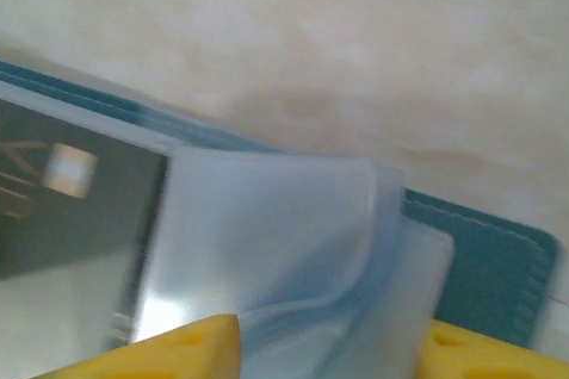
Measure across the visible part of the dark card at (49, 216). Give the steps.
Actual size ≈ 3.7 cm
Edge pixels: (31, 269), (80, 126)
Size in the image = √((80 − 31)² + (269 − 126)²) = 151 px
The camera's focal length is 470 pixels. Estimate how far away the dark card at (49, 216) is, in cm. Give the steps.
Depth = focal length × actual size / size in the image = 470 × 3.7 / 151 = 11.5 cm
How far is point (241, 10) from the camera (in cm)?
11.8
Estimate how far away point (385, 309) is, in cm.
9.2
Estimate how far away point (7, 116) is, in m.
0.114
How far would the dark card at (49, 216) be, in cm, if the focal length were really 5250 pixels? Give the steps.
Depth = focal length × actual size / size in the image = 5250 × 3.7 / 151 = 128.6 cm
